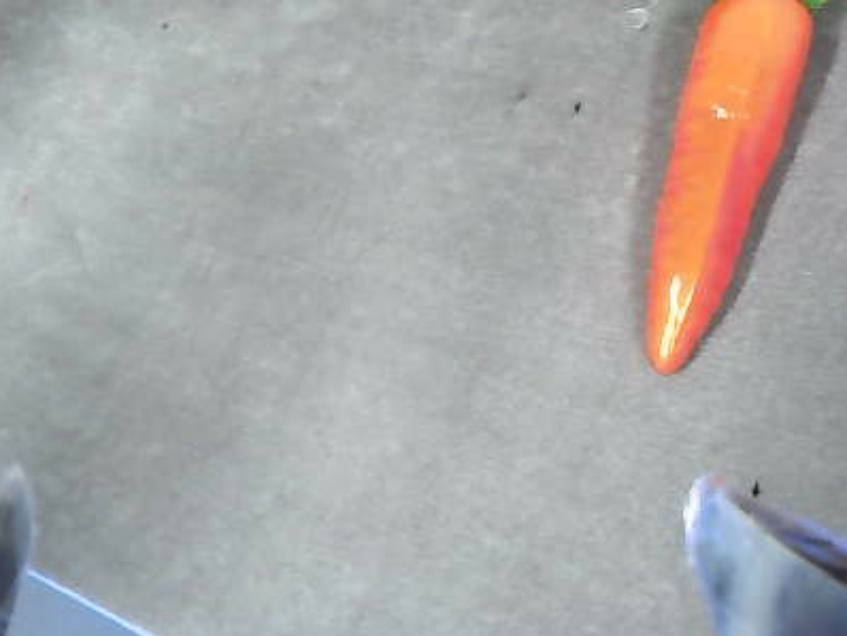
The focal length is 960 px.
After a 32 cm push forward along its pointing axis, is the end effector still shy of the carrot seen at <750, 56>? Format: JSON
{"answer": false}
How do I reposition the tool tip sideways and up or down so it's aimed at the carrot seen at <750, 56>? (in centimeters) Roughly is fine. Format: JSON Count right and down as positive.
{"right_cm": 13, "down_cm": -4}
